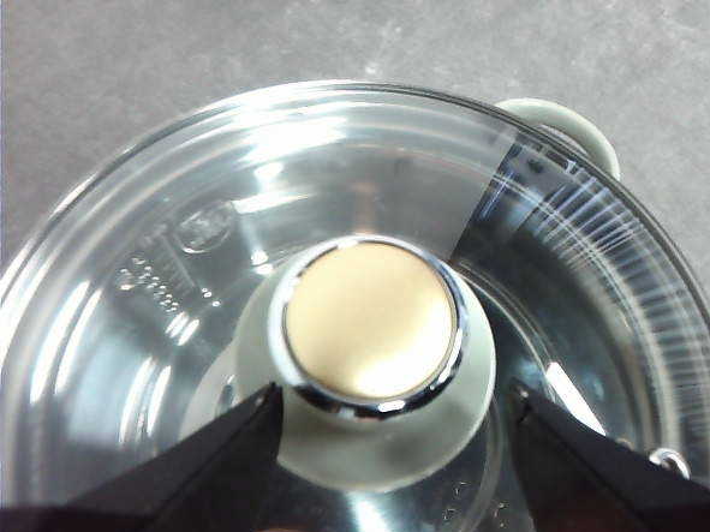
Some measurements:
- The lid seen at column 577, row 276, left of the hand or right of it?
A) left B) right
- B
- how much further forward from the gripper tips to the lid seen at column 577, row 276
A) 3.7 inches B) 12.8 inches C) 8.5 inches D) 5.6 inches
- A
